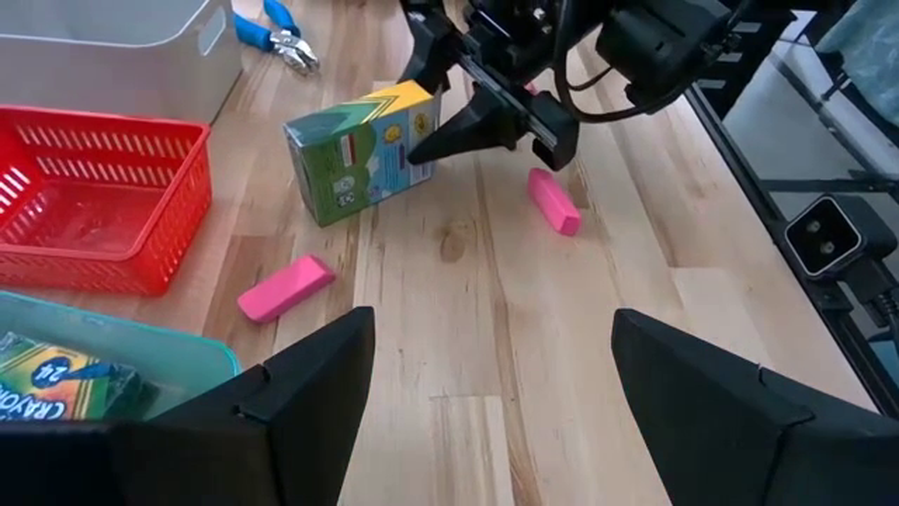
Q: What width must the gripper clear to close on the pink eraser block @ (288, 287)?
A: 23 millimeters
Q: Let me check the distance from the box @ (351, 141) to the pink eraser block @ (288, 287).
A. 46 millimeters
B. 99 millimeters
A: B
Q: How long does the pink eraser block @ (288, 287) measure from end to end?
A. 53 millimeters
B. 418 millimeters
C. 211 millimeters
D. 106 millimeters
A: A
